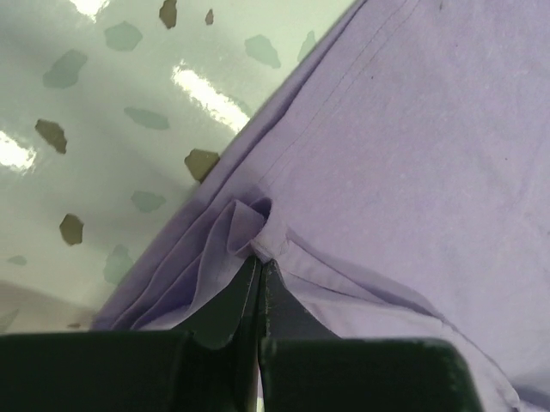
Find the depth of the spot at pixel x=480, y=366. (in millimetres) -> ~340 mm
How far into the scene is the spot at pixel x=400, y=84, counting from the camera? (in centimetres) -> ~16.6 cm
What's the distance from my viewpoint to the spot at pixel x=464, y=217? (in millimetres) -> ~229 mm
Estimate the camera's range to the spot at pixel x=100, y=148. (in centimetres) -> ~12.6 cm
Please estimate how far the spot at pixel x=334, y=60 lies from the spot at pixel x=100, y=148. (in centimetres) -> ~10.4 cm
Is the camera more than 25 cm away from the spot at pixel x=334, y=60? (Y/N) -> N
